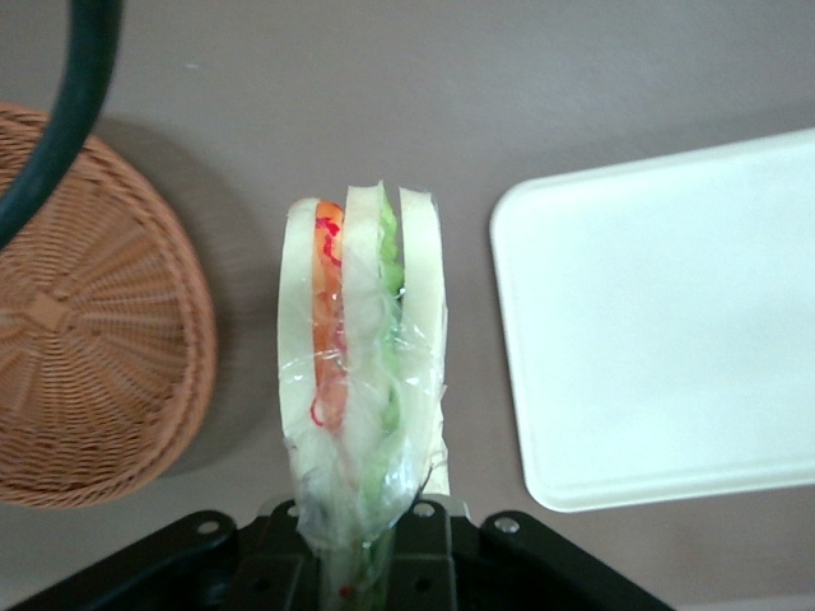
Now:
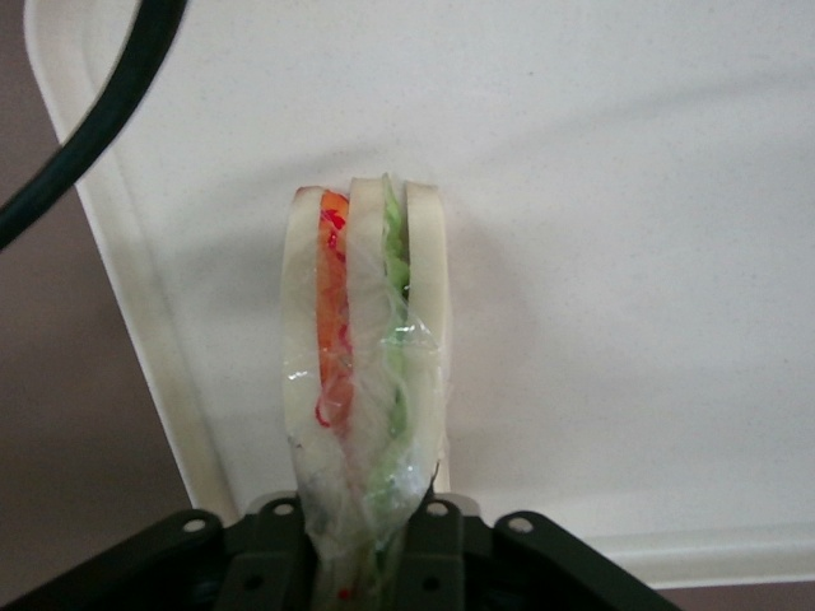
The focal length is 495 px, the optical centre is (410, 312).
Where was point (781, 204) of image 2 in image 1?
out of view
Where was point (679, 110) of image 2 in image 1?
[781, 244]
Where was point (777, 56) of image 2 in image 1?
out of view
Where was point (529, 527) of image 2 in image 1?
on the gripper
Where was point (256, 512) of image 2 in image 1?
on the gripper
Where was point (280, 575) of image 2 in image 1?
on the gripper
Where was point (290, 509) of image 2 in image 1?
on the gripper
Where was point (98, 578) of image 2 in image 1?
on the gripper
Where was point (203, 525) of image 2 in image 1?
on the gripper
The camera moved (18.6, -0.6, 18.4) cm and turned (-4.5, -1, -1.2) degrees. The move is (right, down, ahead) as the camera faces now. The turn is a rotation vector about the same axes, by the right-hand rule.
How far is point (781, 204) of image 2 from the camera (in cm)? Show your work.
Same point in image 1: out of view, so can't triangulate
Depth by eye ≈ 16.3 cm
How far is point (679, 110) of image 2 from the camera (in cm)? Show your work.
Same point in image 1: (781, 244)
Lens distortion: small
Without the rotation = (781, 244) rotated by (4.5, 1, 1.2) degrees = (802, 211)
Shift in x = 802 − 679 = 123 px
Pixels from centre = 802 − 410 = 392 px
Depth = (focal length × move right − pixels from centre × move ahead) ÷ shift = (495 × 18.6 − 392 × 18.4) ÷ 123 = (9207 − 7212.8) ÷ 123 = 1994.2 ÷ 123 = 16.2 cm
